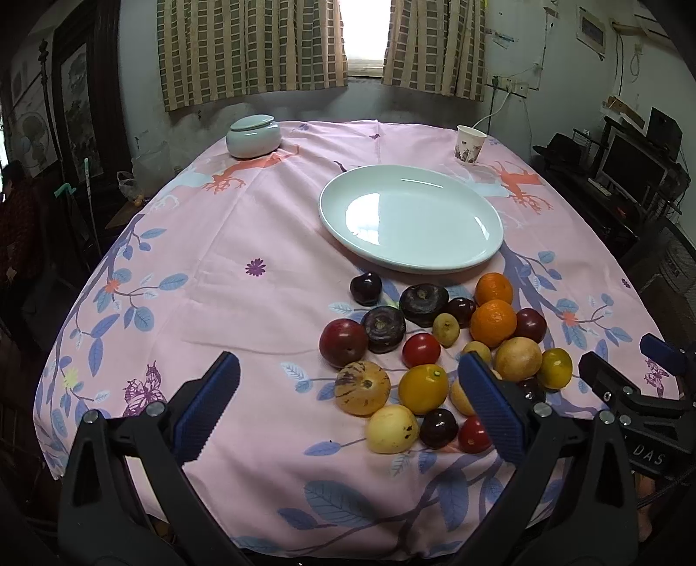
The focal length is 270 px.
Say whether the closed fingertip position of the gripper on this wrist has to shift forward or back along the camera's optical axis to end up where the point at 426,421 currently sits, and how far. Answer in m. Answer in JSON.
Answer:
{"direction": "forward", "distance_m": 0.034}

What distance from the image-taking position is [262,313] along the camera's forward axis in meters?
0.259

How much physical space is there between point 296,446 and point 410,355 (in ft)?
0.378

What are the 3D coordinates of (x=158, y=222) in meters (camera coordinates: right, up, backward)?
(-0.318, 0.090, -0.360)

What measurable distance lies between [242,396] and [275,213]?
0.883ft

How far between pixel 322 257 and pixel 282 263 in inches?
1.85

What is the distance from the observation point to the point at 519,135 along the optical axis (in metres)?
1.065

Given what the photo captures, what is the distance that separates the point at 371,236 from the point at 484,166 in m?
0.404

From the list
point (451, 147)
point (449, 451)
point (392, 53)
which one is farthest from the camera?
point (392, 53)

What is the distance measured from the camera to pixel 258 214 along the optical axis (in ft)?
1.249

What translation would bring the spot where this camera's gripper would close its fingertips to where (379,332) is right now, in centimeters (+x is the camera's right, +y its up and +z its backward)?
(2.7, -1.3, -9.6)

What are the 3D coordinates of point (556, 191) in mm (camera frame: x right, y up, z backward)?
(505, 205, -480)

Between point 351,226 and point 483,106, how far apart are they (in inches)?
47.49

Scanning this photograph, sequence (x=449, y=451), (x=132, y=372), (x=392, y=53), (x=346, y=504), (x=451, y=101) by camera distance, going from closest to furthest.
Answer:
1. (x=346, y=504)
2. (x=449, y=451)
3. (x=132, y=372)
4. (x=392, y=53)
5. (x=451, y=101)

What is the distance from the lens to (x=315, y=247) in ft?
1.071

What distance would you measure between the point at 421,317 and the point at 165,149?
121.4cm

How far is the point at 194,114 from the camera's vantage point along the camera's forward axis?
3.385ft

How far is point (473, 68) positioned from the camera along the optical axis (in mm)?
791

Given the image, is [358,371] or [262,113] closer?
[358,371]

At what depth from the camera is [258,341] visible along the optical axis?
23.6 cm

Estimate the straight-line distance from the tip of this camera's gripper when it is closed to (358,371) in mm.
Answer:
63

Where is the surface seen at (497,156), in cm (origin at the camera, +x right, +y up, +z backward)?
(39.9, 31.9, -58.2)

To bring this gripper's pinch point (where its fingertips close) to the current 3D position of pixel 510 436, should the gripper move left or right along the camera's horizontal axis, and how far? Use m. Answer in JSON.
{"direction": "right", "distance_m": 0.051}

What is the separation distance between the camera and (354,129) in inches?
26.21

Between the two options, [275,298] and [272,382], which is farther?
[275,298]

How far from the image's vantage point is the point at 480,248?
0.316 m

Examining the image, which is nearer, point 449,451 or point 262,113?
point 449,451
